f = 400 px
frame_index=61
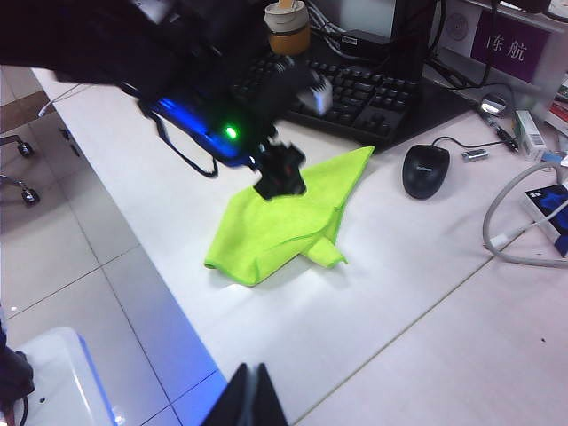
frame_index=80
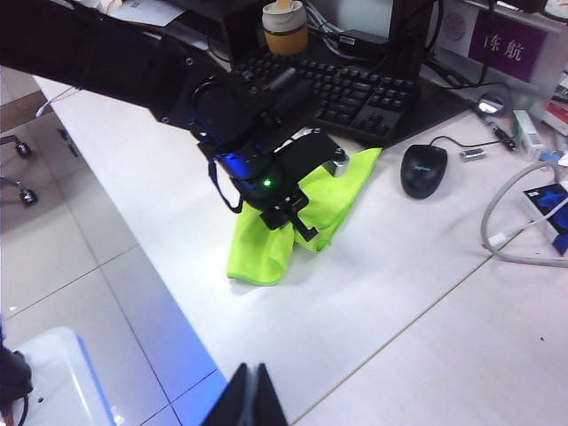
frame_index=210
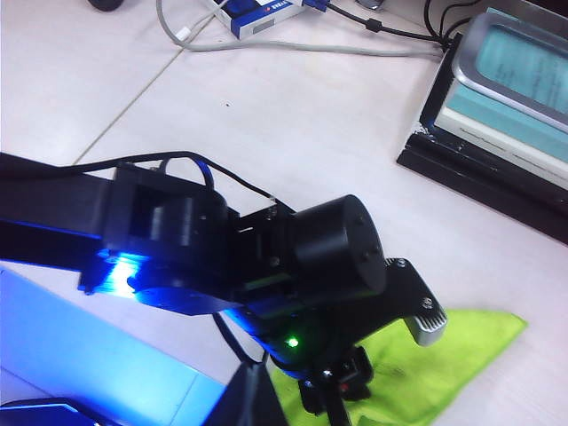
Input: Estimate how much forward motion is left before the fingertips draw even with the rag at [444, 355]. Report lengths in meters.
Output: 0.205
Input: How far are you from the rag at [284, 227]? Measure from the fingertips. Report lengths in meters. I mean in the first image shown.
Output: 0.450
